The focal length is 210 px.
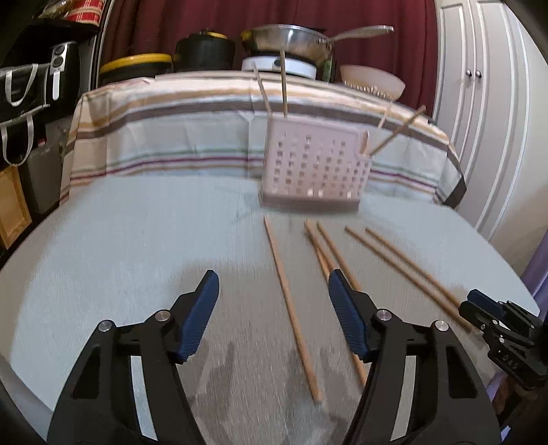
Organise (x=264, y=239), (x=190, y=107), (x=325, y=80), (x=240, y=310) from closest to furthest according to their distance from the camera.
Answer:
(x=240, y=310)
(x=264, y=239)
(x=190, y=107)
(x=325, y=80)

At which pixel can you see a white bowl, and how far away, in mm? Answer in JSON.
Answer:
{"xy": [371, 82], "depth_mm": 481}

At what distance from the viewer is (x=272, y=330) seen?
159mm

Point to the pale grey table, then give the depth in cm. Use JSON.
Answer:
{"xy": [120, 246], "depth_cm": 21.0}

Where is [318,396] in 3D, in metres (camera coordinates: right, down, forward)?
(0.032, 0.126, 0.111)

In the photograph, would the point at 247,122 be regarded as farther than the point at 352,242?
Yes

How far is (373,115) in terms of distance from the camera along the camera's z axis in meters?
0.451

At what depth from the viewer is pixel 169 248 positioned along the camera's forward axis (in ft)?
0.736

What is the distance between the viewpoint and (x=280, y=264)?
0.744 feet

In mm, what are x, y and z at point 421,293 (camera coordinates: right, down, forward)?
(181, 89, 202)

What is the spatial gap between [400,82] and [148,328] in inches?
30.26

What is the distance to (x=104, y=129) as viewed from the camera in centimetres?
43.8

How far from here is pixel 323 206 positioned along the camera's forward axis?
34.7 cm

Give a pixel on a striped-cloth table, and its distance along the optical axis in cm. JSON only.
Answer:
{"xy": [205, 113], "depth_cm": 44.0}

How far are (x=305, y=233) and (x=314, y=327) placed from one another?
0.144 metres

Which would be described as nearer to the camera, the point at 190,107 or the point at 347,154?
the point at 347,154

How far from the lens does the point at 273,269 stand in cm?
22.2

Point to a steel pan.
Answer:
[291,38]

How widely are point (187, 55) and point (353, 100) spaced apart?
529mm

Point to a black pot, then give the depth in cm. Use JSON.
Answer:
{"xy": [203, 51], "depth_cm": 47.5}

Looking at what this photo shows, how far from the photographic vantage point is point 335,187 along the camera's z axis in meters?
0.335

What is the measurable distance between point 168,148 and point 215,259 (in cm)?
40.2

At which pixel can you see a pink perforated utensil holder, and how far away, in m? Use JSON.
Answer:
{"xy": [314, 164], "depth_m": 0.308}
